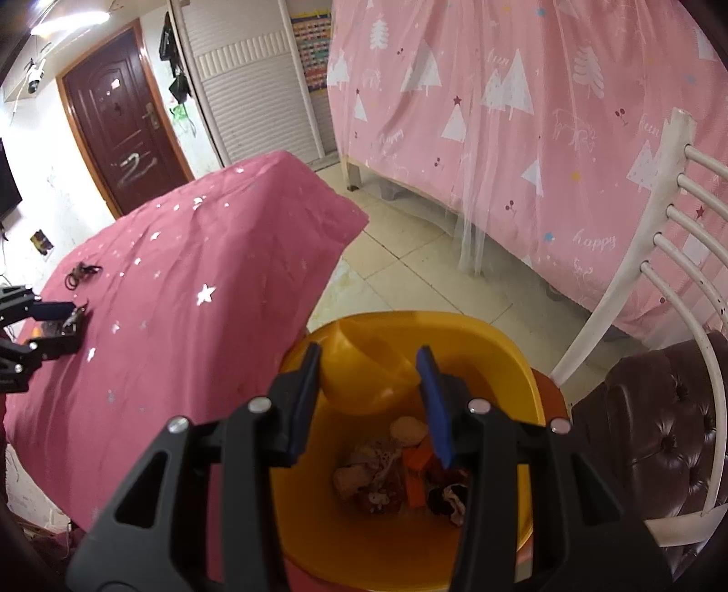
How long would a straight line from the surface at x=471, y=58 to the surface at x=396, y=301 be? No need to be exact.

963 millimeters

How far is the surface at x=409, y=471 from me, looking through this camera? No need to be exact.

307 millimeters

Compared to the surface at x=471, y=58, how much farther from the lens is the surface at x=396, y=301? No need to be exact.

435 millimeters

